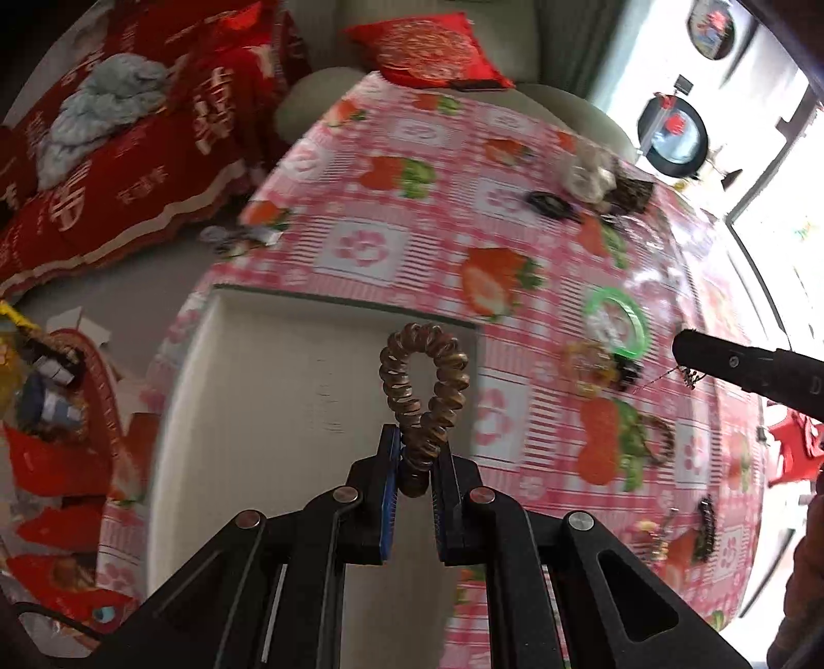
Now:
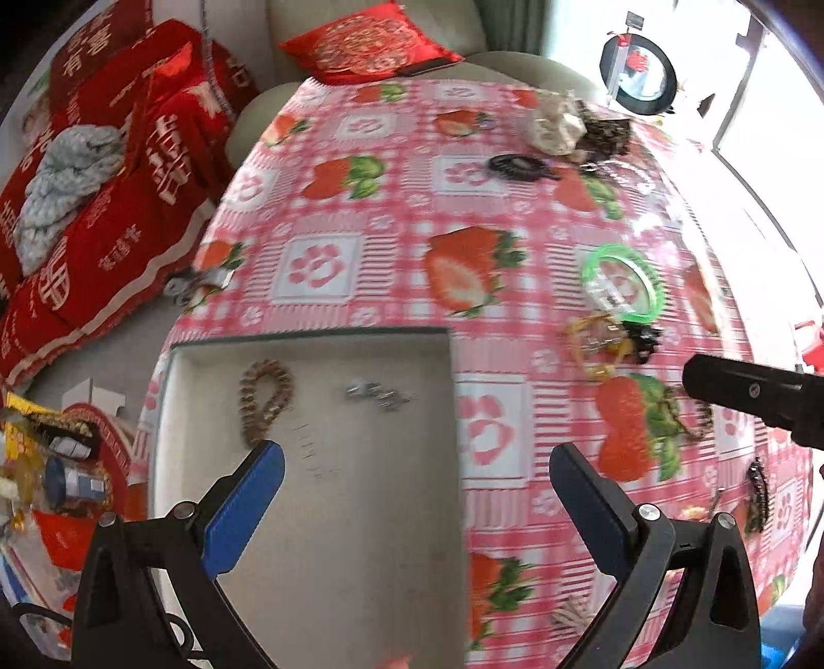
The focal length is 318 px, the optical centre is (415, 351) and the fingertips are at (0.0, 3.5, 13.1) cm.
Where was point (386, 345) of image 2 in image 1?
[418, 328]
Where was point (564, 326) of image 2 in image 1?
[564, 346]
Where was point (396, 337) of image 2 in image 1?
[429, 323]
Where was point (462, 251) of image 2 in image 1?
[491, 266]
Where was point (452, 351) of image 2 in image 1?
[471, 346]
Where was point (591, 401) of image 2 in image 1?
[577, 412]
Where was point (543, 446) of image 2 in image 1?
[533, 440]
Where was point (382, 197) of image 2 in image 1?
[429, 202]
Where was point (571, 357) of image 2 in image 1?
[566, 373]
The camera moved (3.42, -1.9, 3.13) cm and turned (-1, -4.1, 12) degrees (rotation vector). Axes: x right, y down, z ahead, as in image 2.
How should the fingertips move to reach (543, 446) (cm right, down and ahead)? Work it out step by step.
Match in image 1: (533, 440)
Lens distortion: too large to triangulate
Depth: about 18.5 cm
Right of the camera: about 8.1 cm
Down from the camera: about 6.0 cm
Offset = (right, down, depth) - fingertips = (8.1, 6.0, 18.5) - (0.0, 3.5, 13.1) = (8.1, 2.5, 5.4) cm
Between the fingers? no
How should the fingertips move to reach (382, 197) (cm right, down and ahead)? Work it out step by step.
Match in image 1: (429, 202)
Lens distortion: small
Corrected for the turn = (429, 202) rotated by (1, 4.1, -12) degrees = (420, 193)
Shift in x = 420 - 382 = 38 px
Pixels from centre = 420 - 415 = 5 px
Depth = (focal length * move right - pixels from centre * move ahead) / shift = (318 * 3.42 - 5 * 3.13) / 38 = (1087.56 - 15.65) / 38 = 1071.91 / 38 = 28.2 cm
Right of the camera: about -3.2 cm
Down from the camera: about -15.0 cm
Offset = (right, down, depth) - fingertips = (-3.2, -15.0, 28.2) - (0.0, 3.5, 13.1) = (-3.2, -18.5, 15.1) cm
Between the fingers? no
